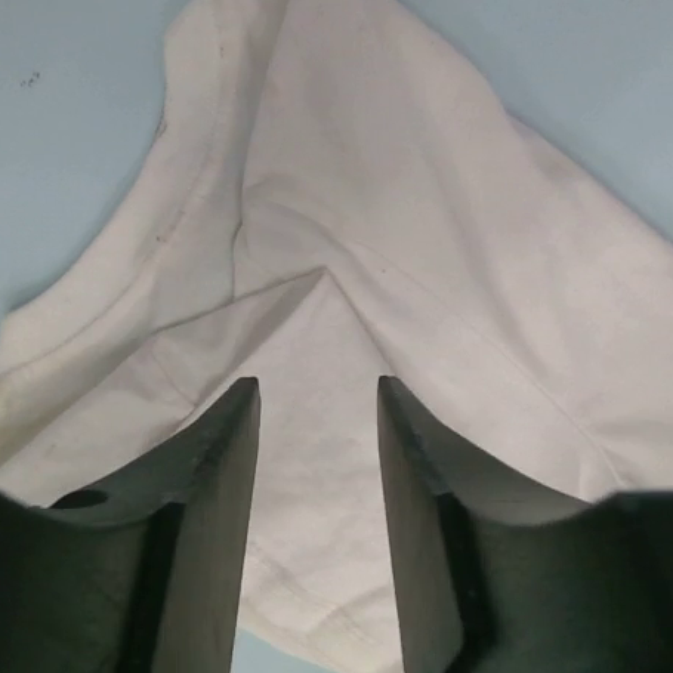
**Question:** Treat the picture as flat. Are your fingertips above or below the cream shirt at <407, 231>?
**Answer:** In the picture, the fingertips are below the cream shirt at <407, 231>.

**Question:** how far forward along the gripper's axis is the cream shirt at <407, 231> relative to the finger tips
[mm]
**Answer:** 84 millimeters from the fingertips.

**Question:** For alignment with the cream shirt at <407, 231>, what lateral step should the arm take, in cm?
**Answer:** Maybe 3.4 centimeters to the right.

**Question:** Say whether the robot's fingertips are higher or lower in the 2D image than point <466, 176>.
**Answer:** The robot's fingertips are lower in the 2D image.

